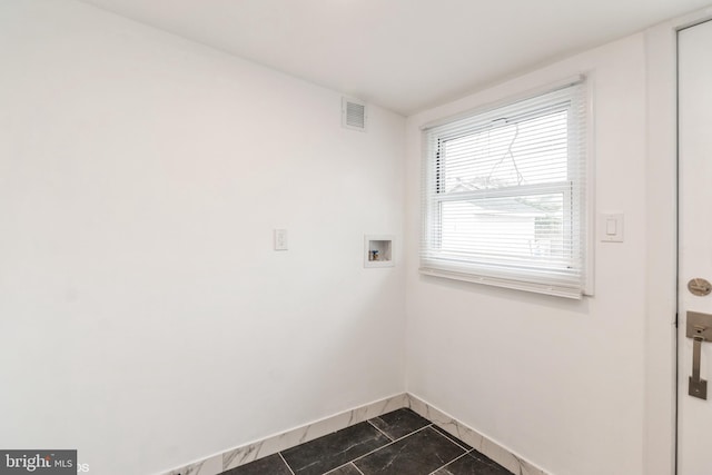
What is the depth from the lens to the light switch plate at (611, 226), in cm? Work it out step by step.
Opposite edges: (612, 213), (612, 242)
Real size parallel to the image plane: about 13.7 cm
Apparent size = 242 - 213 = 29 px
Focal length: about 320 px
Depth = focal length * real size / apparent size = 320 * 13.7 / 29 = 151.2 cm
